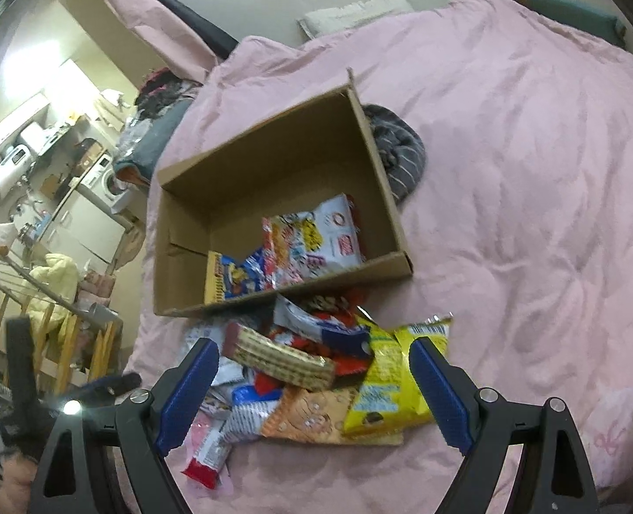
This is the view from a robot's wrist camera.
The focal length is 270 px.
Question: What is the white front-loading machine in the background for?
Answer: Washing clothes.

Question: I need to know: is the open brown cardboard box at (280, 187) nearer the camera than the yellow bag at (390, 379) is?
Answer: No.

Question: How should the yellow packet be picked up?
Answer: Grip it gently by an edge so the contents aren't crushed.

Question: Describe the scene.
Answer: Two gripper fingers with blue pads reach over a bed with a pink cover. A cardboard container lies open with a few colorful packets inside, and more packets are piled in front of it. A cluttered room with a washing machine is visible at the upper left.

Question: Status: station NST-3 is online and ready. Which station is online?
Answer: NST-3

